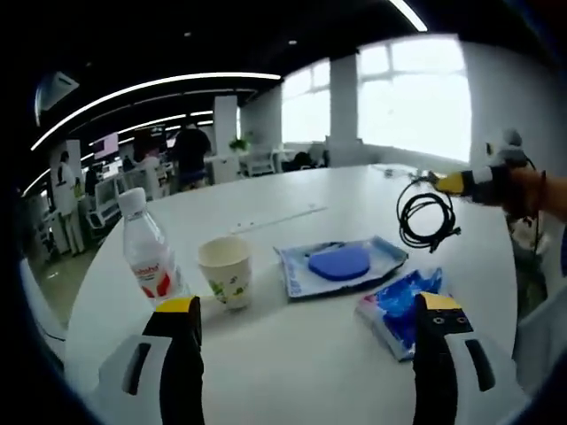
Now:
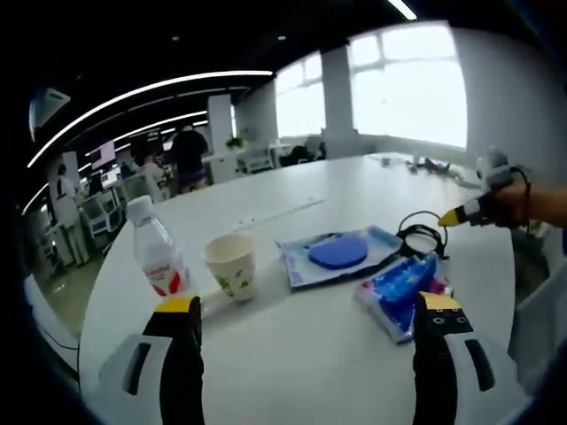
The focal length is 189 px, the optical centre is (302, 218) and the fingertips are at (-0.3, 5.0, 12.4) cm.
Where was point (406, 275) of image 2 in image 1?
[410, 289]
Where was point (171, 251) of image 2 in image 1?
[161, 250]
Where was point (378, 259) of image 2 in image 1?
[382, 272]
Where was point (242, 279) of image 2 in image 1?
[237, 285]
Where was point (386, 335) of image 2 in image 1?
[388, 352]
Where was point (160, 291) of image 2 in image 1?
[149, 293]
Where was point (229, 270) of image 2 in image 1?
[224, 275]
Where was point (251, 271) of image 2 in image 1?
[246, 278]
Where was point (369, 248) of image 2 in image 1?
[372, 259]
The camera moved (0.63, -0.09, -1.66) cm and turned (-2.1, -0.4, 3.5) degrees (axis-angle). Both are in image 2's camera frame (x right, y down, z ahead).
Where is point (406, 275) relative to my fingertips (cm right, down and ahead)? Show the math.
Match in image 1: (410, 289)
Lens distortion: too large to triangulate
Estimated depth ≈ 24.5 cm
Right of the camera ≈ 15.8 cm
Down from the camera ≈ 8.7 cm
Offset = (right, down, depth) - fingertips = (15.8, 8.7, 24.5) - (-0.3, 5.0, 12.4) = (16.1, 3.7, 12.1) cm
If I closed now, would that point be between the fingertips? no
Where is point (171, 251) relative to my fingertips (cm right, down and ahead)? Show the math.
Match in image 1: (161, 250)
Lens distortion: too large to triangulate
Estimated depth ≈ 16.9 cm
Right of the camera ≈ -14.4 cm
Down from the camera ≈ 3.6 cm
Offset = (right, down, depth) - fingertips = (-14.4, 3.6, 16.9) - (-0.3, 5.0, 12.4) = (-14.1, -1.4, 4.5) cm
If I closed now, would that point be between the fingertips? no
